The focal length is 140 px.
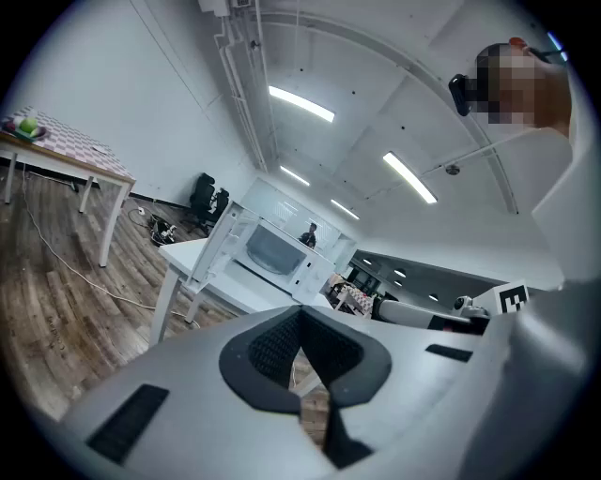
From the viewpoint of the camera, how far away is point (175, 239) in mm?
1582

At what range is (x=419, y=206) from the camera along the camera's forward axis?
3.264 metres

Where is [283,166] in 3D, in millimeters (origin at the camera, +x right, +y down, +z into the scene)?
(-615, -2639, 4967)

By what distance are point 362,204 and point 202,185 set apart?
5522 millimetres

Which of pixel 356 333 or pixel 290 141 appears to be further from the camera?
pixel 290 141

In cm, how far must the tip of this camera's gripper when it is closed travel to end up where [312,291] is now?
57.8

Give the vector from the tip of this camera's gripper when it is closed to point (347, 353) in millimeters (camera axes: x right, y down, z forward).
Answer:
(17, 8, -50)

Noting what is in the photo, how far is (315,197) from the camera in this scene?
583.3 cm

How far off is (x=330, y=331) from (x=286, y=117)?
4920 millimetres

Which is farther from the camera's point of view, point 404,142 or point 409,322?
point 404,142

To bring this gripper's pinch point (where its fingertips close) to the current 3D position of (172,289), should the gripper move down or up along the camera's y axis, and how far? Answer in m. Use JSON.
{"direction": "down", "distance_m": 0.131}

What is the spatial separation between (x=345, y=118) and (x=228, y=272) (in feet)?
11.836

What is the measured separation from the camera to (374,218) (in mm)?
5592

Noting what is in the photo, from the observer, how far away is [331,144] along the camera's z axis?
361.9 centimetres

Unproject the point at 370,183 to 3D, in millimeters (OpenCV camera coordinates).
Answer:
(2252, -1705, 4083)

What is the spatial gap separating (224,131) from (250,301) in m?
4.180

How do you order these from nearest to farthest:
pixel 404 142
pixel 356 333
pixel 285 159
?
1. pixel 356 333
2. pixel 404 142
3. pixel 285 159

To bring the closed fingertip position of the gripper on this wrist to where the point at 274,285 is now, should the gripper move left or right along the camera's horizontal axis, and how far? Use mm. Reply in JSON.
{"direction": "left", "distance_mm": 135}

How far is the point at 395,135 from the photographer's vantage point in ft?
6.961

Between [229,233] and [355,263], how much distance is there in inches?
239.45

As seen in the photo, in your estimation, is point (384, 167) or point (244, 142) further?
point (244, 142)

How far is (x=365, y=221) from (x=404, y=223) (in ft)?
6.549

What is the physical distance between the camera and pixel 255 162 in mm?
5185

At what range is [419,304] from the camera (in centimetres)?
368.7

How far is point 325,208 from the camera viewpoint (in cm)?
585.2

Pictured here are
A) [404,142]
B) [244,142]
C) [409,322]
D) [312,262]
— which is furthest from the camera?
[244,142]

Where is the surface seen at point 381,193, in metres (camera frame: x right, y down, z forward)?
(2.641, -1.393, 4.092)
